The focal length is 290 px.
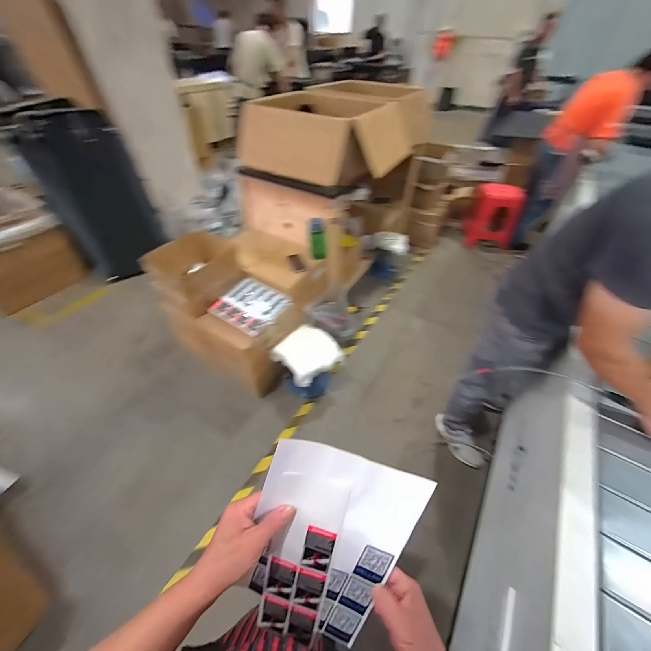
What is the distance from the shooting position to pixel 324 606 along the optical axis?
36.9cm

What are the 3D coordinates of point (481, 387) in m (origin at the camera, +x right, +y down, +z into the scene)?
(0.669, 0.267, 1.243)

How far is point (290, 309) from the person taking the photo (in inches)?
62.88

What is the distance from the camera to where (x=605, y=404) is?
787 millimetres

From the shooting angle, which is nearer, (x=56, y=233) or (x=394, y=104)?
(x=394, y=104)

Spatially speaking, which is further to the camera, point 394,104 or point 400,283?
point 400,283

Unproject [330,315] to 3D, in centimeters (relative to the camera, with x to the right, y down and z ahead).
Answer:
(3.2, -5.8, 173.2)

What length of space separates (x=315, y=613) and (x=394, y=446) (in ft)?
4.57

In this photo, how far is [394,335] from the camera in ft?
6.96

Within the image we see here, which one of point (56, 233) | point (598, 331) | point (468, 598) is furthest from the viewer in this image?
point (56, 233)

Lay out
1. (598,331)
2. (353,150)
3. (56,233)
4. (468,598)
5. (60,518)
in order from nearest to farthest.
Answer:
(598,331)
(468,598)
(353,150)
(60,518)
(56,233)

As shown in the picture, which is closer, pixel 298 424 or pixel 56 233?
pixel 298 424

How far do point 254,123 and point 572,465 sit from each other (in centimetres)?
211.6

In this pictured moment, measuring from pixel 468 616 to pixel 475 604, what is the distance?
5.3cm

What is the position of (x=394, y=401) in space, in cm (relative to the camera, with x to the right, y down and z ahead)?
(41.0, 45.0, 171.3)

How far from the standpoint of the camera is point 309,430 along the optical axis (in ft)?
4.76

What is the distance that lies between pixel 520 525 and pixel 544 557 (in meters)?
0.14

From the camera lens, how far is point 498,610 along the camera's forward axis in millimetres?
632

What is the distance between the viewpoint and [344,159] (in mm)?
1309

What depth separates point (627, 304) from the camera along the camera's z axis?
0.58 meters

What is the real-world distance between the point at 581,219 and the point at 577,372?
47.4 centimetres

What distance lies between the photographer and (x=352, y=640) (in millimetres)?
369

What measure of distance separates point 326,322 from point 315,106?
1.56m
